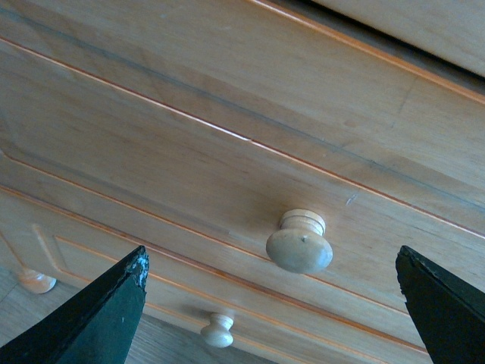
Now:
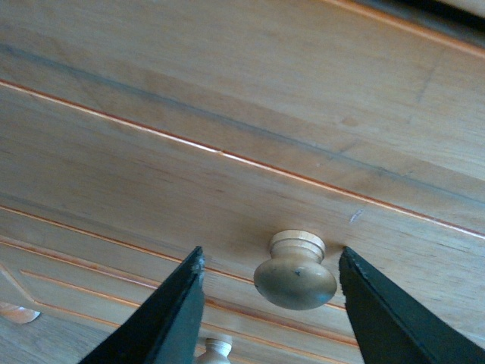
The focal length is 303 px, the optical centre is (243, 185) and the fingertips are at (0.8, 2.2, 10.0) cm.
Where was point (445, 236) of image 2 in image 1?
[420, 220]
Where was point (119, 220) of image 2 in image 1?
[156, 193]
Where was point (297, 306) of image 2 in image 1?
[300, 269]
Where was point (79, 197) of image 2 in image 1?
[126, 171]
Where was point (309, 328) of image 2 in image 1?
[305, 305]
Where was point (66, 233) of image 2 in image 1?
[106, 203]
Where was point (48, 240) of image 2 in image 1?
[88, 208]
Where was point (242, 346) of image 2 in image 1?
[243, 321]
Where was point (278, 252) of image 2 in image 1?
[287, 225]
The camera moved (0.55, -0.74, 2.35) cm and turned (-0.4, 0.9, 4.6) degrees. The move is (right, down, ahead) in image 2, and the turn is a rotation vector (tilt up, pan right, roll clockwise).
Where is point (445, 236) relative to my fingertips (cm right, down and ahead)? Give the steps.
Match in image 1: (420, 220)
Lens distortion: small
Corrected for the turn = (420, 220) rotated by (0.4, -0.9, -4.6) degrees = (416, 204)
Disparity in y = 204 - 236 = -32 px
Pixels from centre = 204 - 185 = 19 px
Depth = (focal length * move down - pixels from centre * move ahead) / disparity = (303 * (-0.74) - 19 * 2.35) / (-32) = (-224.22 - 44.65) / (-32) = -268.87 / (-32) = 8.4 cm
Right of the camera = (x - centre x) * depth / focal length = (445 - 243) * 8.4 / 303 = 5.6 cm
Down from the camera = (y - centre y) * depth / focal length = (236 - 185) * 8.4 / 303 = 1.4 cm
Offset = (right, down, depth) - fingertips = (5.6, 1.4, 8.4) - (0.8, 2.2, 10.0) = (4.8, -0.8, -1.6) cm
Between the fingers? maybe
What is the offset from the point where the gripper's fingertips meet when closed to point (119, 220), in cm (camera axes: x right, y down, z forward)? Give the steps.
Match in image 1: (156, 193)
Lens distortion: small
Corrected for the turn = (156, 193) rotated by (0.4, -0.9, -4.6) degrees = (152, 198)
Disparity in x = 152 - 119 = 33 px
Pixels from centre = 152 - 243 = -91 px
Depth = (focal length * move right - pixels from centre * move ahead) / disparity = (303 * 0.55 - (-91) * 2.35) / 33 = (166.65 - (-213.85)) / 33 = 380.5 / 33 = 11.5 cm
Right of the camera = (x - centre x) * depth / focal length = (119 - 243) * 11.5 / 303 = -4.7 cm
Down from the camera = (y - centre y) * depth / focal length = (220 - 185) * 11.5 / 303 = 1.3 cm
Offset = (right, down, depth) - fingertips = (-4.7, 1.3, 11.5) - (0.8, 2.2, 10.0) = (-5.5, -0.9, 1.5) cm
Between the fingers? no
